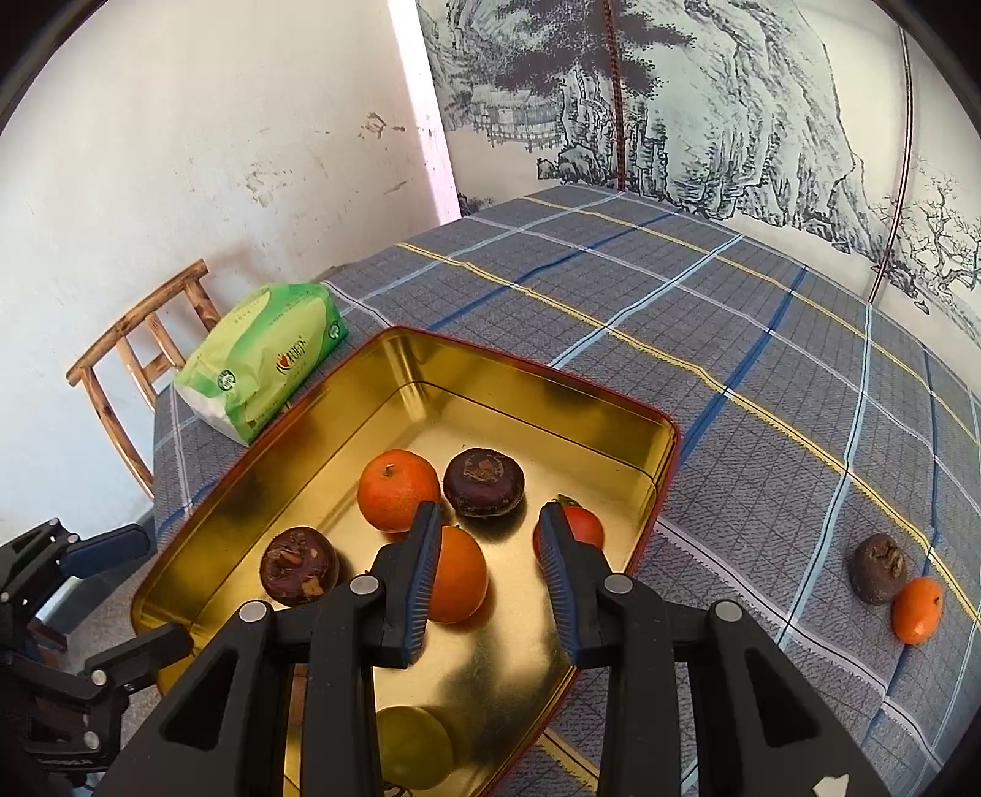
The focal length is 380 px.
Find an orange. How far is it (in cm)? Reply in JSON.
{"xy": [396, 480], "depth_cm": 16.5}
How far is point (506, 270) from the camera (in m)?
0.350
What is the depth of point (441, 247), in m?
0.413
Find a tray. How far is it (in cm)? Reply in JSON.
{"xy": [492, 676], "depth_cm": 13.2}
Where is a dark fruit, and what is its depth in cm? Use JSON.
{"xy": [482, 480], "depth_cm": 17.1}
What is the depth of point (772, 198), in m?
0.383
